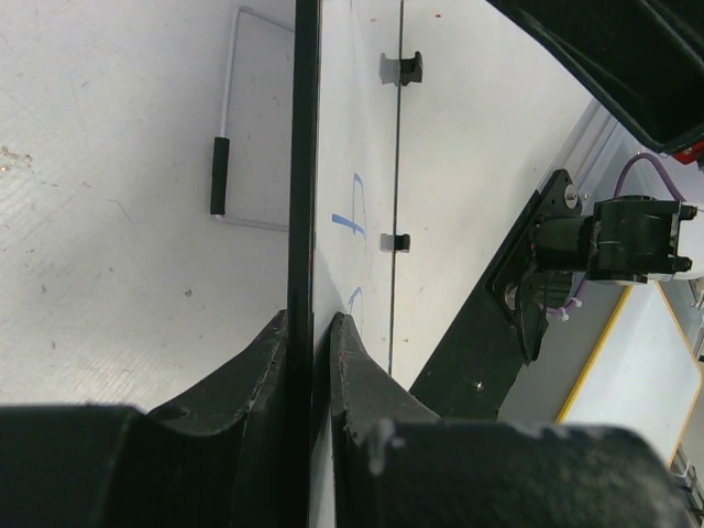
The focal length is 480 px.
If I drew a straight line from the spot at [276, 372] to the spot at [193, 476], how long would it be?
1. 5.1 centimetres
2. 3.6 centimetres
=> 1
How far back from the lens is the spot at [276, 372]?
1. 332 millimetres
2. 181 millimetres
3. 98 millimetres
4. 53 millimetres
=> 3
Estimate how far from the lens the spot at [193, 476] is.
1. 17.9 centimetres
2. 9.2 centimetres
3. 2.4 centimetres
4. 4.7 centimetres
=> 4
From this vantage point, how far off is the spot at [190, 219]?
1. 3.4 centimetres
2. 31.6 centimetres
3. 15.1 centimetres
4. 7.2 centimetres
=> 2
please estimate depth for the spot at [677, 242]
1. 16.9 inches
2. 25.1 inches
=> 1
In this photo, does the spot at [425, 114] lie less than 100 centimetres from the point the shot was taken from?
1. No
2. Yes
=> 2
